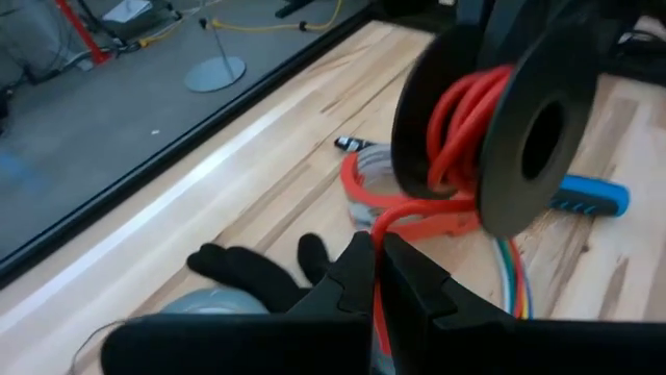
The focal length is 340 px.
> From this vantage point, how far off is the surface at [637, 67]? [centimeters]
43.2 centimeters
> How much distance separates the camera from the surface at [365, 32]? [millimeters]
613 millimeters
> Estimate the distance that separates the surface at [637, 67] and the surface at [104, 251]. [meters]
0.685 meters
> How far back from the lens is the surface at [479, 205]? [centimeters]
9.7 centimeters
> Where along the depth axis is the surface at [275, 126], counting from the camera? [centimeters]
46.9 centimeters
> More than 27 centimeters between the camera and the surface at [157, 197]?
yes
